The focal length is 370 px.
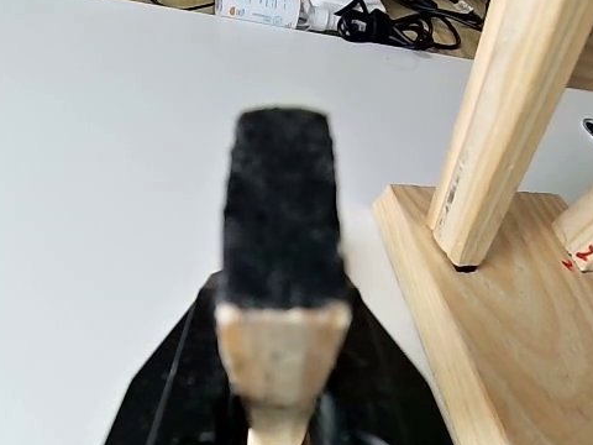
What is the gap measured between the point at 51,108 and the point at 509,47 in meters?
0.28

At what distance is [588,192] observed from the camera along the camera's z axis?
23.7cm

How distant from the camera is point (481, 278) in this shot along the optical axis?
214 millimetres

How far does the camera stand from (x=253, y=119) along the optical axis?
6.2cm

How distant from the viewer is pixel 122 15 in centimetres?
38.3

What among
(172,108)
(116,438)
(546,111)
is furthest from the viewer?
(172,108)

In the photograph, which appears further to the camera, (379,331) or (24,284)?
(24,284)

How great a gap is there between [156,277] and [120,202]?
6.0cm

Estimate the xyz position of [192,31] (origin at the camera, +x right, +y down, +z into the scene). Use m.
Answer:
(-0.104, -0.189, 0.392)

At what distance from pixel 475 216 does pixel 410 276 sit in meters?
0.05

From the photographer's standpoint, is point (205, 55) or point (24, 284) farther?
point (205, 55)

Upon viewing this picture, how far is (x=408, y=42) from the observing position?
0.48 metres

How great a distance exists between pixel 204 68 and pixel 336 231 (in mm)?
342

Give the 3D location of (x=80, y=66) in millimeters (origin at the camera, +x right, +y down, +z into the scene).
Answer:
(-175, -126, 312)

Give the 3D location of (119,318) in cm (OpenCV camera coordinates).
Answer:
(-8.9, 4.8, 18.0)

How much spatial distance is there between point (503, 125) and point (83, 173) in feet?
0.76

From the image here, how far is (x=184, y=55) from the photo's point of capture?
35.9cm

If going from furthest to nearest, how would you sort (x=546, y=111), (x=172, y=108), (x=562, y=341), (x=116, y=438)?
(x=172, y=108) > (x=562, y=341) > (x=546, y=111) > (x=116, y=438)

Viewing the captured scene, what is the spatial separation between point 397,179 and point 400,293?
0.11m

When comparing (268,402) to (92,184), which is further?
(92,184)

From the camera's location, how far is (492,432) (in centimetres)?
15.9

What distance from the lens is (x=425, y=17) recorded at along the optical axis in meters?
0.59

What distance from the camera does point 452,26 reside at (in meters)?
0.59
